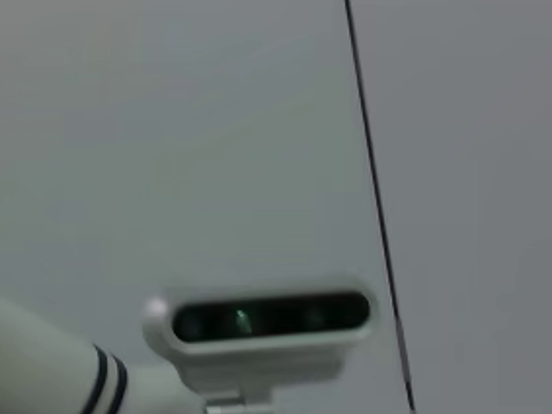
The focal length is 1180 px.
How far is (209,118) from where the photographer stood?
0.883 m

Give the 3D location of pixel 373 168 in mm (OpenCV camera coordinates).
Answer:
(72, -28, 880)

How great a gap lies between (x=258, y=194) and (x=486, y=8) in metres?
0.212

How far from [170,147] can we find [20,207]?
12.3cm

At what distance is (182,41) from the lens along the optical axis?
88.1 cm

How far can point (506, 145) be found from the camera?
879mm

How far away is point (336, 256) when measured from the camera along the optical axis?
34.79 inches

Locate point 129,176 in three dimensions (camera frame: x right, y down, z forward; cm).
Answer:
(-11.0, -2.3, 88.5)

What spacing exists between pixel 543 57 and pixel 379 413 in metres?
0.286

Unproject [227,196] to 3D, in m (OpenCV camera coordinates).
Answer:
(-0.037, -0.008, 0.884)

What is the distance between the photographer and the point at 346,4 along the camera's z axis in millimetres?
877

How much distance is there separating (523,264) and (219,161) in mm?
237

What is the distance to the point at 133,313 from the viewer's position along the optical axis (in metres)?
0.889

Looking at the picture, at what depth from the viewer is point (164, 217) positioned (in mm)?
886

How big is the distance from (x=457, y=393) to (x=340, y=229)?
150 mm

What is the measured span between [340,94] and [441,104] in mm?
74

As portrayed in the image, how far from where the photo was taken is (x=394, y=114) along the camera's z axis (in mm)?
880

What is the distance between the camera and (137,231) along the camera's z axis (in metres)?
0.887
